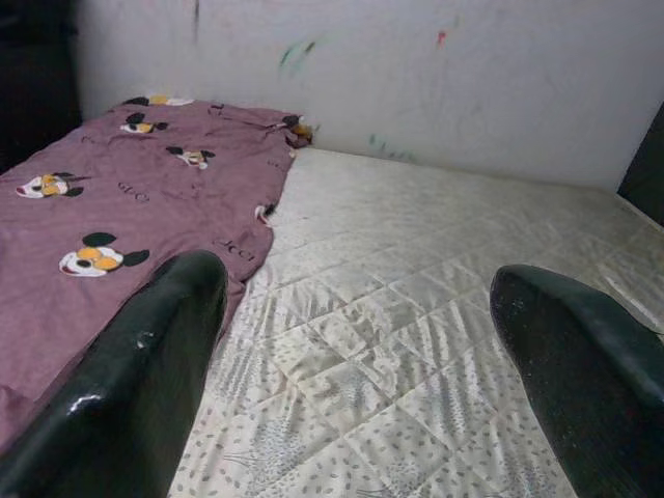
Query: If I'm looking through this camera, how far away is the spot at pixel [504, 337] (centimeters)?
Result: 9.7 cm
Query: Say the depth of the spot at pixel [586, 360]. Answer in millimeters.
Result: 67 mm
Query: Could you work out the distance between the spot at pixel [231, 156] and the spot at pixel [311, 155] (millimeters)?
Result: 275 mm
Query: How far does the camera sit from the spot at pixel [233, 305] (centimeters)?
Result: 67.8 cm
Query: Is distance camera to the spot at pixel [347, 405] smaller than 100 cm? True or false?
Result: True
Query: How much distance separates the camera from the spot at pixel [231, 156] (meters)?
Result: 1.149 m
